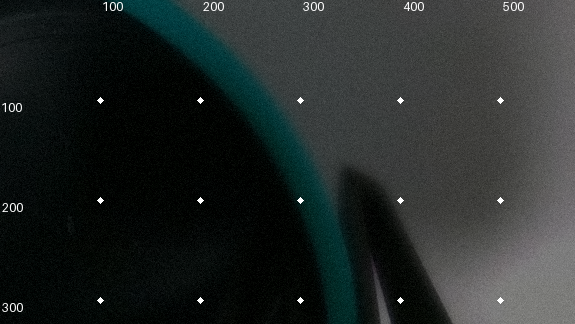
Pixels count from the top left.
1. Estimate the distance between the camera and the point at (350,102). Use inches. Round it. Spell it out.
six inches
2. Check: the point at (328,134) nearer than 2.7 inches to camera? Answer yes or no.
no
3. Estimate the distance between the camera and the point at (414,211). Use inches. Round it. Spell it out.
six inches
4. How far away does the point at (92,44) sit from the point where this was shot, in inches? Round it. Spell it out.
four inches
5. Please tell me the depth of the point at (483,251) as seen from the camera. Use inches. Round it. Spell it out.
six inches
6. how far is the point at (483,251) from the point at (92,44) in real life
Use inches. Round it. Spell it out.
four inches
